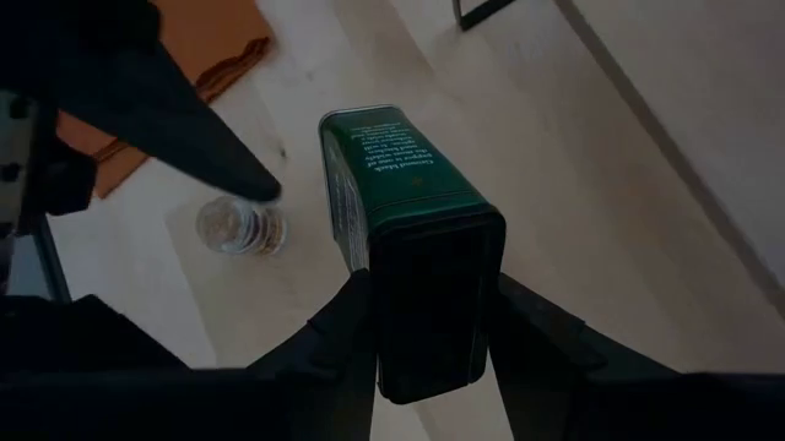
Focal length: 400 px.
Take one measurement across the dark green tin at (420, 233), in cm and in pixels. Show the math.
Actual size ≈ 9.4 cm
Endpoints: (382, 107), (466, 384)
Size in pixels = √((466 - 382)² + (384 - 107)²) = 289 px
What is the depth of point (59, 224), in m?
0.373
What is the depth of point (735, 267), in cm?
23.6
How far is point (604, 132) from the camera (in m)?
0.263
